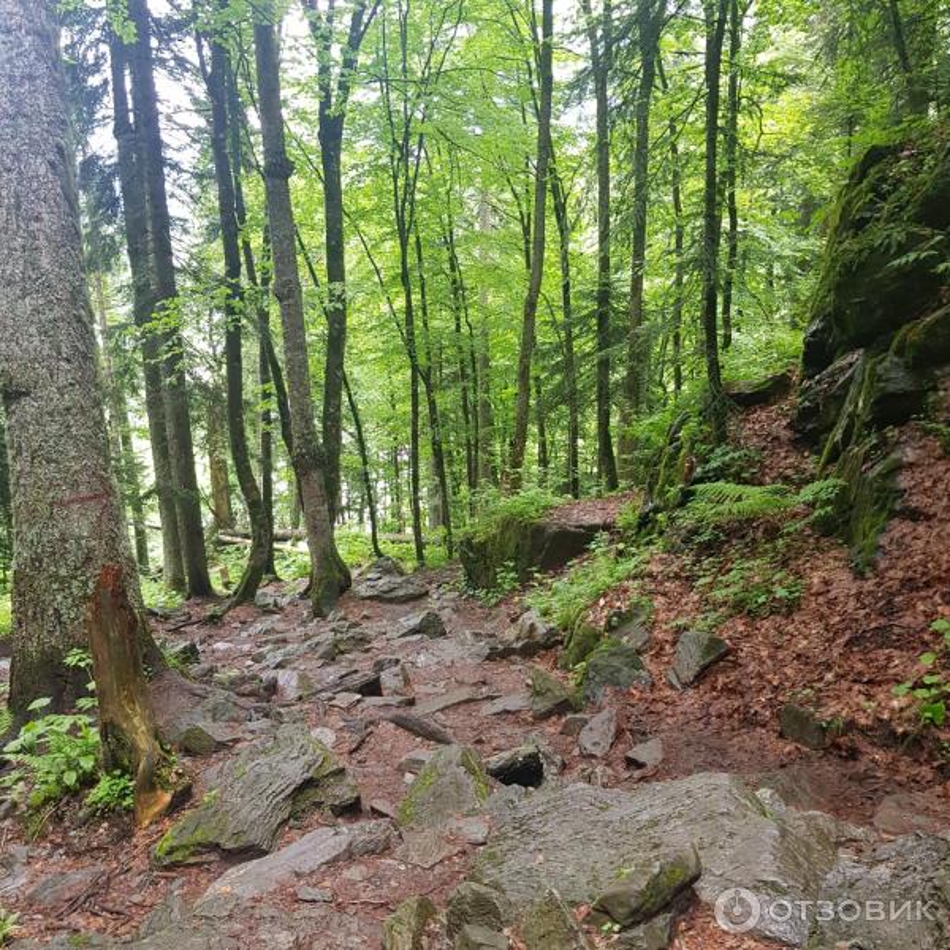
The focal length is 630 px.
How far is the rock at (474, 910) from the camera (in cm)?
292.6
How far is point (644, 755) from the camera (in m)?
4.656
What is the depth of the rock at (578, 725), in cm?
532.4
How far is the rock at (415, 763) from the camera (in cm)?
494.1
